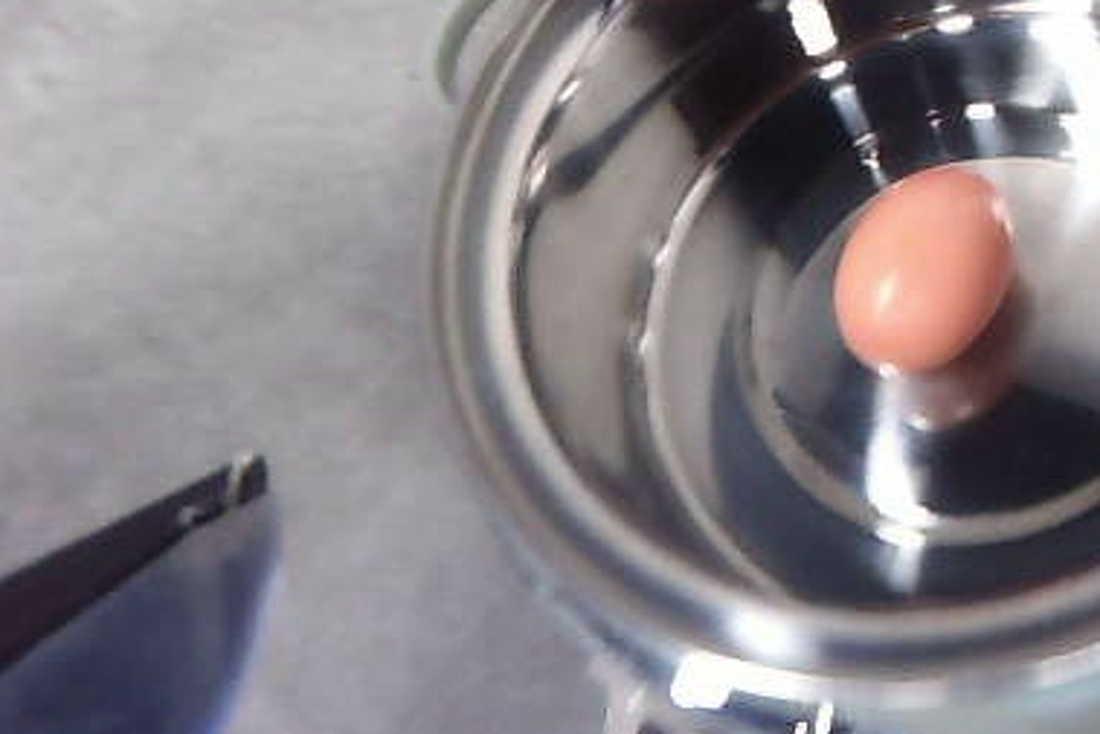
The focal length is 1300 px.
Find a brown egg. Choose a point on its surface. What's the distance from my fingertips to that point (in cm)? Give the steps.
Where the fingertips would meet: at (739, 491), depth ≈ 13.4 cm
Brown egg: at (927, 265), depth ≈ 33.0 cm
Ahead = object depth − fingertip depth = 33.0 − 13.4 = 19.6 cm
Right of the fingertips ≈ 4.7 cm
Down from the fingertips ≈ -1.9 cm
Straight-line distance = √(ahead² + right² + down²) = √(19.6² + 4.7² + (-1.9)²) = 20.2 cm
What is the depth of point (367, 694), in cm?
9.0
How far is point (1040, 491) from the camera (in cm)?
35.4
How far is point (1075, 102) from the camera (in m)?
0.39
